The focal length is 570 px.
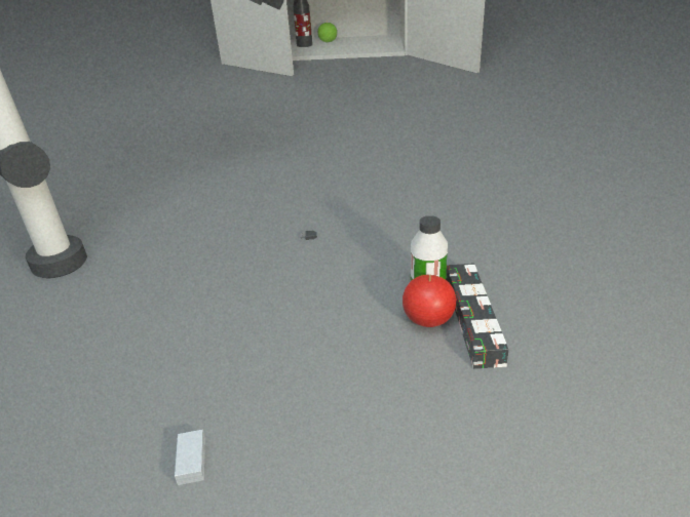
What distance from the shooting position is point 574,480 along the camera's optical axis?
23.37 inches

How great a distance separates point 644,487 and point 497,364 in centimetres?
21.2

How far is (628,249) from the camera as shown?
939 mm

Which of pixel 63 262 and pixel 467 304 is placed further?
pixel 63 262

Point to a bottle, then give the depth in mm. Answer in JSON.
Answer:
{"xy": [428, 249], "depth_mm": 808}

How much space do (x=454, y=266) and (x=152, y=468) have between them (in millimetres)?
500

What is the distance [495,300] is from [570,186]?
421mm

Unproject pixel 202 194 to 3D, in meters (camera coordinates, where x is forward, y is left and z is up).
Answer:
(1.190, 0.294, 0.133)

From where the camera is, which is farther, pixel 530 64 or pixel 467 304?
pixel 530 64

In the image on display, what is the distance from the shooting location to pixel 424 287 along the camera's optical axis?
2.537 feet

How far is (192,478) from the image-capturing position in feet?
2.022

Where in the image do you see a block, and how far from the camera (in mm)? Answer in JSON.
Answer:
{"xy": [190, 458], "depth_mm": 627}

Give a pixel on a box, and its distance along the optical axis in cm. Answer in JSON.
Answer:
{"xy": [476, 318], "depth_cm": 76.9}

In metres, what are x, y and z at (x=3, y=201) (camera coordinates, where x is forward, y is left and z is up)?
(1.211, 0.713, 0.119)

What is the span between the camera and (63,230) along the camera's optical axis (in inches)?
37.88

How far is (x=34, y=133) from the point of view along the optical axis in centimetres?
153.7

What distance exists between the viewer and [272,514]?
584 millimetres

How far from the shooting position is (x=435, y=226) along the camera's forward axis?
0.798 m

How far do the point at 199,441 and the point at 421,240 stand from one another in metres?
0.394

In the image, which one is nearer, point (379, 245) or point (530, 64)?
point (379, 245)
